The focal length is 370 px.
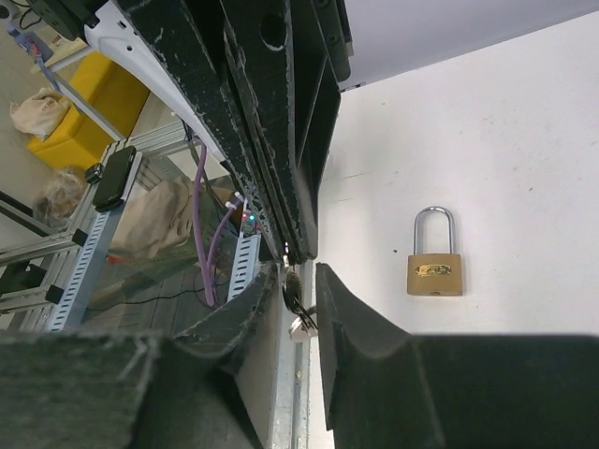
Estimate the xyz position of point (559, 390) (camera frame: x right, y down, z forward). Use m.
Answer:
(0.023, 0.014, 0.031)

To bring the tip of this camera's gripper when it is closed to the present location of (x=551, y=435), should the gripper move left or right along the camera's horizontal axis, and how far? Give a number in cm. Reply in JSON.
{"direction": "right", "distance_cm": 2.2}

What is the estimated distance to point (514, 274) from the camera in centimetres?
37.8

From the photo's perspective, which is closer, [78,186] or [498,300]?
[498,300]

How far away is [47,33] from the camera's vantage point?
6.290 ft

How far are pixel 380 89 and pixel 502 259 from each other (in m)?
0.37

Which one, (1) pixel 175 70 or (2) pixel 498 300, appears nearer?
(1) pixel 175 70

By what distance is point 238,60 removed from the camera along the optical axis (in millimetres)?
108

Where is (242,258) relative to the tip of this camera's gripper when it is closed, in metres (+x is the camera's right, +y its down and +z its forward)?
(-0.085, 0.029, 0.393)

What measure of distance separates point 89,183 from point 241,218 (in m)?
0.48

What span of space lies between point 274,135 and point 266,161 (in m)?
0.01

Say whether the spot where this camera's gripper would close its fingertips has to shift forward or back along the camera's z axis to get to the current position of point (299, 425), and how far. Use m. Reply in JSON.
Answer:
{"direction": "forward", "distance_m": 0.234}

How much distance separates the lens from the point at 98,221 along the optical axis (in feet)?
2.48

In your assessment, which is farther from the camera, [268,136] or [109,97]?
[109,97]

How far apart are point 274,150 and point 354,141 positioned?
48.2 cm

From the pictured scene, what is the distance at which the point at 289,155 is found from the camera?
0.12 metres

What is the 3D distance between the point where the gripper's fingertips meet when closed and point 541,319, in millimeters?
313

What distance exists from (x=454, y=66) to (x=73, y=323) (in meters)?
0.78

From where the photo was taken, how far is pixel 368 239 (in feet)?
1.55

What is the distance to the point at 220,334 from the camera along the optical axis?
7.7 cm

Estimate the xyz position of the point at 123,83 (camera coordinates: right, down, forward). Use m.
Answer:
(-1.281, -1.033, 2.601)

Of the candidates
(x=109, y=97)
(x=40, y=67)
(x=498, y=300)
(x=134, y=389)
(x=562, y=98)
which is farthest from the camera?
(x=109, y=97)

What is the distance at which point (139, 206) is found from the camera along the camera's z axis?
1016 mm

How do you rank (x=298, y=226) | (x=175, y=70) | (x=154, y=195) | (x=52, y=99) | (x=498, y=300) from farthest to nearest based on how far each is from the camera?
1. (x=52, y=99)
2. (x=154, y=195)
3. (x=498, y=300)
4. (x=298, y=226)
5. (x=175, y=70)

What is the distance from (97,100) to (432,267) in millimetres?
2625

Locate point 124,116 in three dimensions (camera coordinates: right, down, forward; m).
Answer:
(-1.262, -0.789, 2.578)

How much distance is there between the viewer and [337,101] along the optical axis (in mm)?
159
